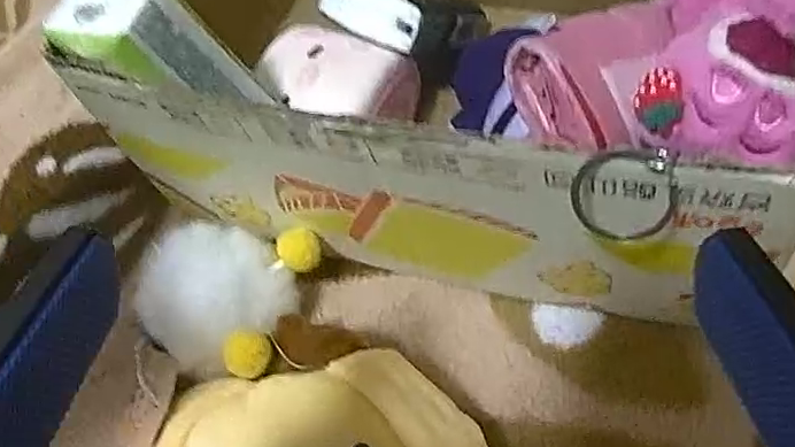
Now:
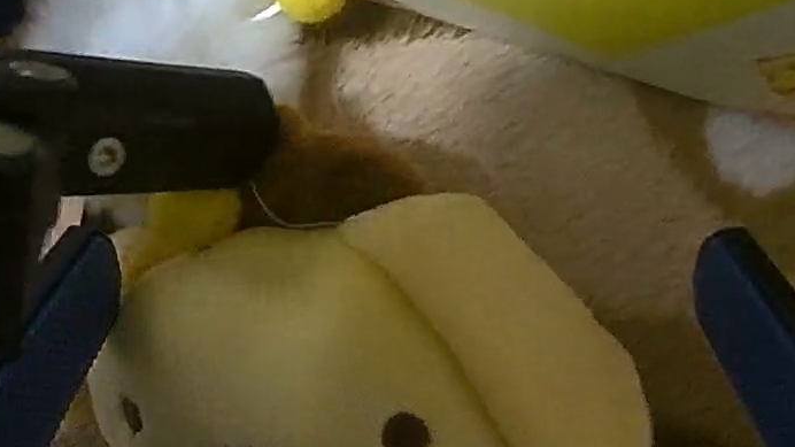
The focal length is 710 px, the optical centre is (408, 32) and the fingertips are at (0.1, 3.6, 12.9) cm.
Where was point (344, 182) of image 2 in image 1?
[326, 347]
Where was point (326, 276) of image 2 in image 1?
[319, 387]
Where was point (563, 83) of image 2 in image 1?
[446, 296]
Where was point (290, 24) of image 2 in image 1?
[290, 272]
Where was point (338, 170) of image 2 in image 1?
[323, 342]
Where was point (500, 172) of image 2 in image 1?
[413, 345]
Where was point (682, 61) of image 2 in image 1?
[505, 279]
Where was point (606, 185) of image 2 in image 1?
[473, 348]
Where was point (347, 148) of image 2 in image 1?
[327, 332]
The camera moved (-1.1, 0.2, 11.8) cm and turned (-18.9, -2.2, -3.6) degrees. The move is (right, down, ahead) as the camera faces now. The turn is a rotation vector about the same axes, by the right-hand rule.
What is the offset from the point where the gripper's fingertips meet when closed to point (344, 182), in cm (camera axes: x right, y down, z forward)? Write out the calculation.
Match in image 1: (326, 347)
Lens distortion: too large to triangulate
Estimated depth ≈ 11.0 cm
Right of the camera = (x − centre x) × depth ÷ focal length = (344 − 408) × 11.0 ÷ 710 = -1.0 cm
Down from the camera = (y − centre y) × depth ÷ focal length = (182 − 32) × 11.0 ÷ 710 = 2.3 cm
From the fingertips = (right, down, depth) − fingertips = (-1.0, 2.3, 11.0) − (0.1, 3.6, 12.9) = (-1.1, -1.3, -1.9) cm
Between the fingers? maybe
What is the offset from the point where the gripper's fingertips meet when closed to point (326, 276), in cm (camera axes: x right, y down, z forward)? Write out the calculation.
Match in image 1: (319, 387)
Lens distortion: too large to triangulate
Estimated depth ≈ 9.7 cm
Right of the camera ≈ -1.2 cm
Down from the camera ≈ 3.5 cm
From the fingertips = (right, down, depth) − fingertips = (-1.2, 3.5, 9.7) − (0.1, 3.6, 12.9) = (-1.3, -0.1, -3.2) cm
Between the fingers? maybe
